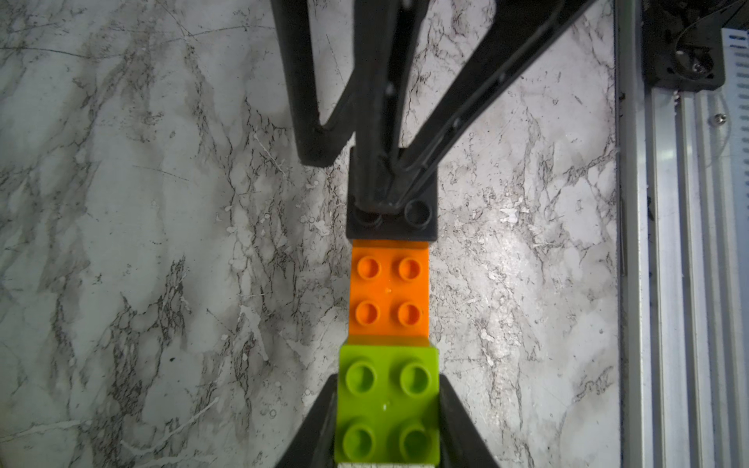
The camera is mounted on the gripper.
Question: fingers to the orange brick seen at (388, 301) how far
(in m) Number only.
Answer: 0.029

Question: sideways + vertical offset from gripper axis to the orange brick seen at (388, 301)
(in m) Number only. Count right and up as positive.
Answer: [0.002, 0.026]

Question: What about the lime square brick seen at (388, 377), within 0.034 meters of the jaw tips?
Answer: yes

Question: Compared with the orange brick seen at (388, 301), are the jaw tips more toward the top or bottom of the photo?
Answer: bottom

